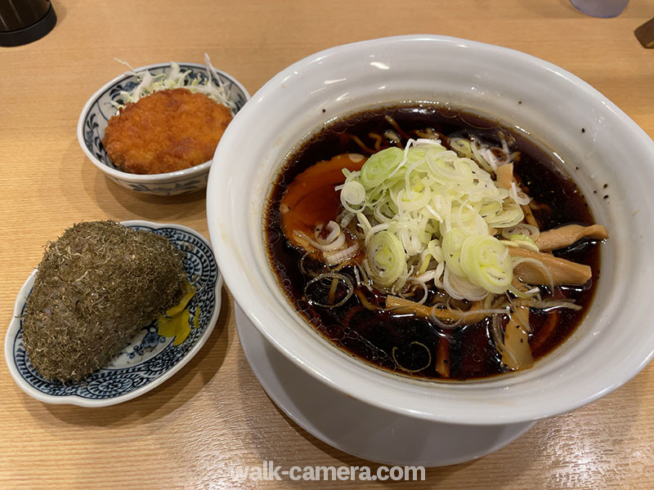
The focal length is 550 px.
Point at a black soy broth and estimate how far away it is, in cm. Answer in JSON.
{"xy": [412, 330], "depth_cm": 26.4}
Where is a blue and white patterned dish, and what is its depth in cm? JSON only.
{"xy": [106, 110], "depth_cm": 37.9}
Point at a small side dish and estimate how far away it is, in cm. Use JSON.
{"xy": [155, 130], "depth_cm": 35.4}
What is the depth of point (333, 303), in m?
0.269
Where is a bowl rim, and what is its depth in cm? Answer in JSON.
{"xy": [145, 177], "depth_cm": 32.8}
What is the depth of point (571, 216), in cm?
29.0
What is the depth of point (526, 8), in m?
0.485
